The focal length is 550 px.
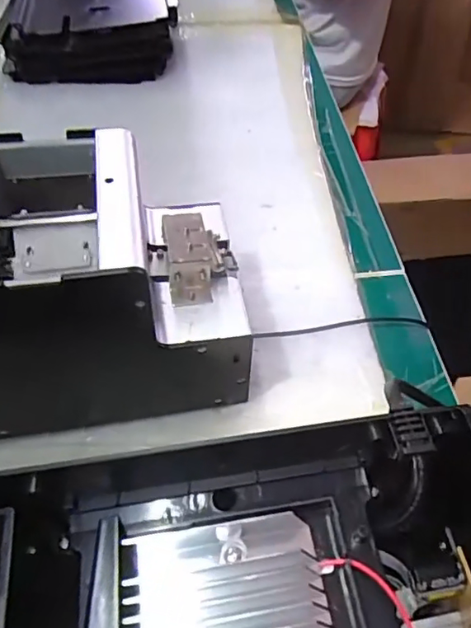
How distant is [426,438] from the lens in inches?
8.63

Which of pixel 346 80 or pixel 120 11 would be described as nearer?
pixel 120 11

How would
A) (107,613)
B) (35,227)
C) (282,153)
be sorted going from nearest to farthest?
(107,613) < (35,227) < (282,153)

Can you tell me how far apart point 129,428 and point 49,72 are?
470 millimetres

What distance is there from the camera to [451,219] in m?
1.04

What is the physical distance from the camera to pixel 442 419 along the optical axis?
0.23 meters

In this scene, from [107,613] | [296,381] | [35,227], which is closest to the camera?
[107,613]

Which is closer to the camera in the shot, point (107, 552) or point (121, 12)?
point (107, 552)

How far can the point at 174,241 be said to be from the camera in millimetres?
341

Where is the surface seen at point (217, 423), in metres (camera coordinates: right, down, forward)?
(-0.012, 0.072, 0.371)

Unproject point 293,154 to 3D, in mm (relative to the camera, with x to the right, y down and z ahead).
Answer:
(60, -165, 562)

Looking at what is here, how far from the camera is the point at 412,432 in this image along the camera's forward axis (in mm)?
221

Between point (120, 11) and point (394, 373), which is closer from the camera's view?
point (394, 373)

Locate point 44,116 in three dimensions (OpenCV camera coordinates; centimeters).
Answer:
(-21.1, -21.9, 62.0)

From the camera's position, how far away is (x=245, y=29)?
74.0 cm

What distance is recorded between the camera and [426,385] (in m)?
0.40

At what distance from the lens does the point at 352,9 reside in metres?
0.98

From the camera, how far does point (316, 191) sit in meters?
0.53

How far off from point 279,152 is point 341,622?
45.5 cm

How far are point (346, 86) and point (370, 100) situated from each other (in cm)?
7.7

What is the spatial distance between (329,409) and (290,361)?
4.7cm

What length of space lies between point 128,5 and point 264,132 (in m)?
0.23

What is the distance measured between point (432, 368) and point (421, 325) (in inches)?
1.44
